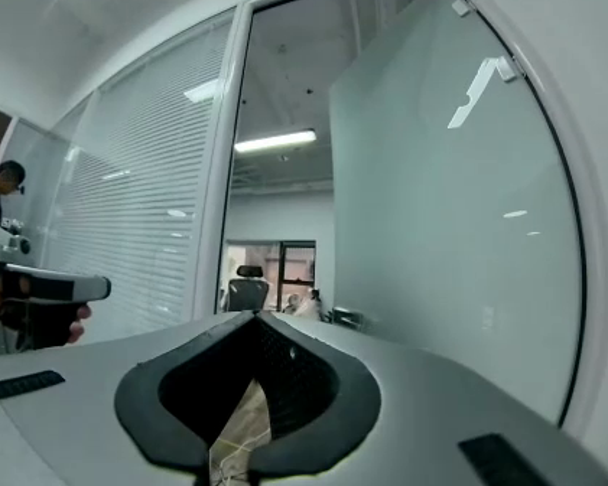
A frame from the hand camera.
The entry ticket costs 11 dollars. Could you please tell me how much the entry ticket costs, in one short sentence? The entry ticket costs 11 dollars.
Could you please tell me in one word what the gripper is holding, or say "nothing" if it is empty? Nothing
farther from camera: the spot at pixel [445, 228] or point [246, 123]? point [246, 123]
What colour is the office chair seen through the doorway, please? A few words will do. Black or dark grey
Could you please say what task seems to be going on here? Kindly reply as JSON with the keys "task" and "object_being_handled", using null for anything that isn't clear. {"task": "moving or positioning the gripper near a glass doorway", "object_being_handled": null}
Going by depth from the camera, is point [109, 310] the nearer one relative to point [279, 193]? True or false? true
